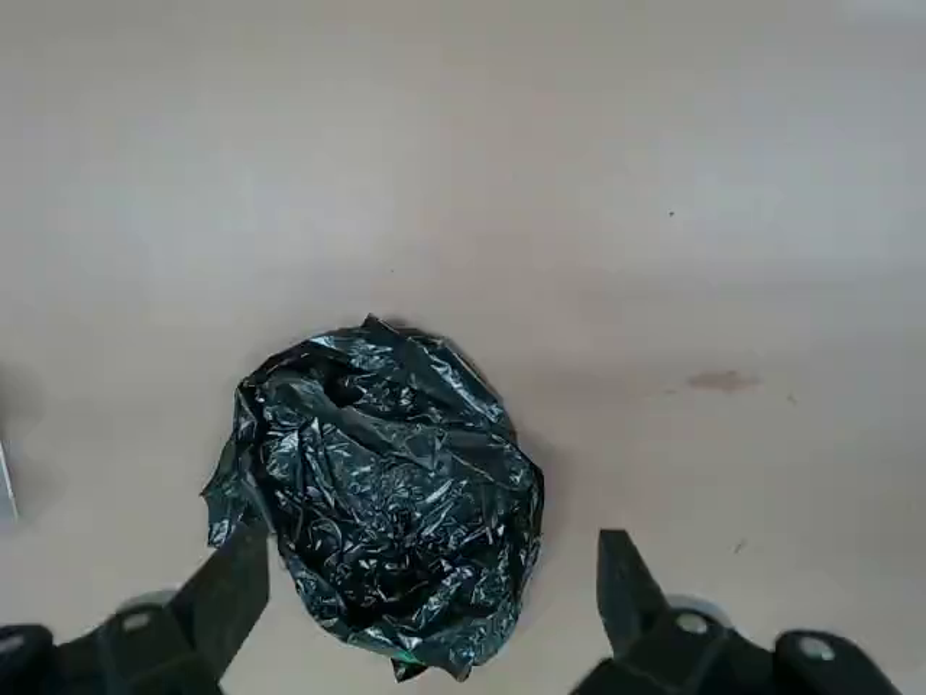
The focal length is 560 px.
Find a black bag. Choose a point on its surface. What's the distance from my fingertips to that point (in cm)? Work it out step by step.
Where the fingertips would meet: at (435, 537), depth ≈ 15.6 cm
Black bag: at (384, 485), depth ≈ 63.2 cm
Forward = object depth − fingertip depth = 63.2 − 15.6 = 47.6 cm
Right of the fingertips ≈ -8.3 cm
Down from the fingertips ≈ 9.6 cm
Total distance = √(forward² + right² + down²) = √(47.6² + (-8.3)² + 9.6²) = 49.3 cm
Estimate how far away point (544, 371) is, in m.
0.617
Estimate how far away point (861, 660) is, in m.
0.086
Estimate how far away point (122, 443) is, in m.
0.621
